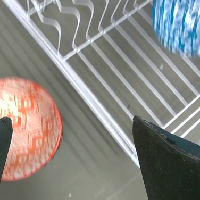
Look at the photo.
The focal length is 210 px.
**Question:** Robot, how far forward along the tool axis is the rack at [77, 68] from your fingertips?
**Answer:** 0.196 meters

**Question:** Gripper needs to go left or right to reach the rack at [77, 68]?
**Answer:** right

